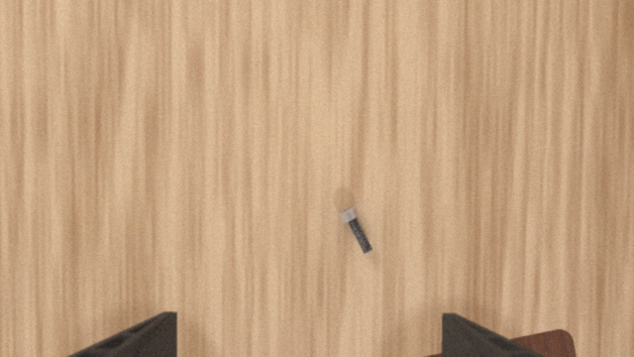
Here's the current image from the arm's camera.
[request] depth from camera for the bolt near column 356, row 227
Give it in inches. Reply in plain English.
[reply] Depth: 9.1 inches.
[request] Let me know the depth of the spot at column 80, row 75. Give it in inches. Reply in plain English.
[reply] Its depth is about 9.2 inches.
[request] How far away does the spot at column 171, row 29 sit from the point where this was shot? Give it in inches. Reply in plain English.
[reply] Roughly 9.2 inches from the viewpoint.
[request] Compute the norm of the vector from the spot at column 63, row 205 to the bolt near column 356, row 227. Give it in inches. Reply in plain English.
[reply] My estimate is 6.4 inches.
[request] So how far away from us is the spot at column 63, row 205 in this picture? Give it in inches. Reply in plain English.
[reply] Close to 9.3 inches.
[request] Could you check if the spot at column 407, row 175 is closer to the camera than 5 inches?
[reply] No
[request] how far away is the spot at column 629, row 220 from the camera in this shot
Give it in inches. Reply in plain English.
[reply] Roughly 9.5 inches.
